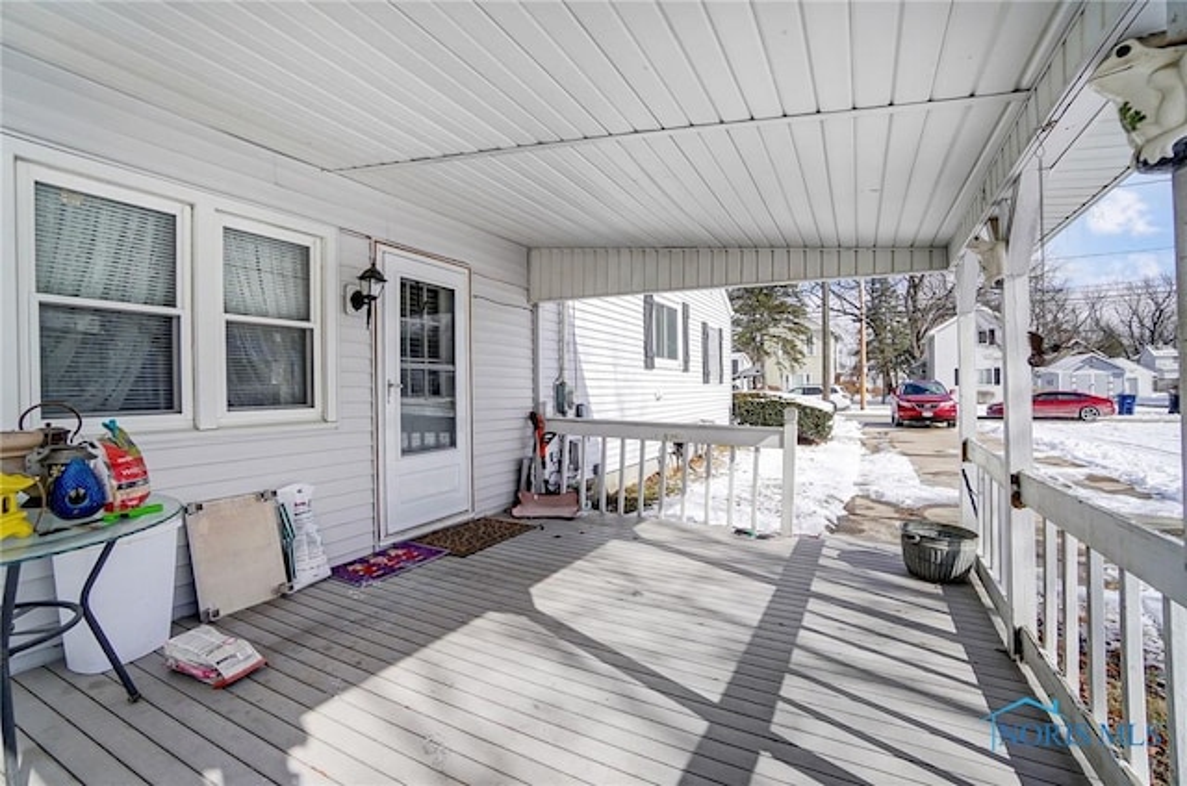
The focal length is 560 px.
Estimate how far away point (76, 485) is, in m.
1.873
